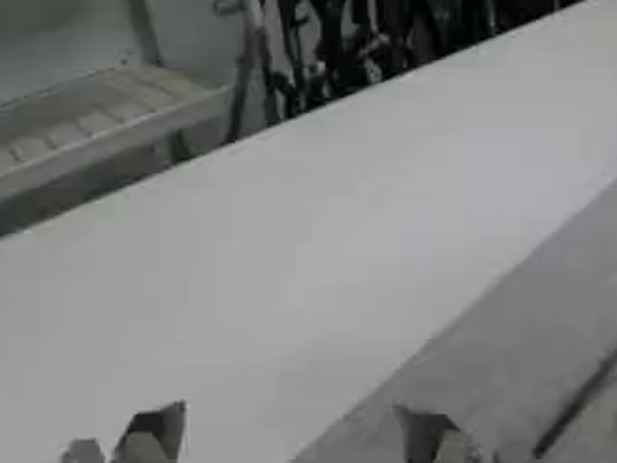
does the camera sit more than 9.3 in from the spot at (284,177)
yes
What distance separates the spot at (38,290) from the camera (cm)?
around 47.9 cm
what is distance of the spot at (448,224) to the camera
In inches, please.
around 18.8 in
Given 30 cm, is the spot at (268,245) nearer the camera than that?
no
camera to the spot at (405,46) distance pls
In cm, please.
around 154.5 cm
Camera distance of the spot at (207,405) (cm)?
around 34.5 cm
